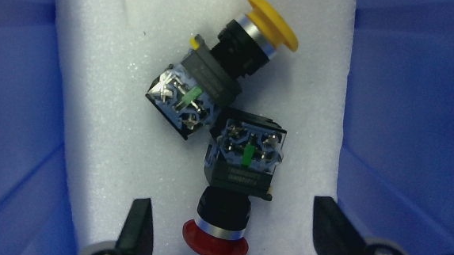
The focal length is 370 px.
Q1. The blue bin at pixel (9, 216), left of the hand or right of it? Answer in JSON.
A1. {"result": "left"}

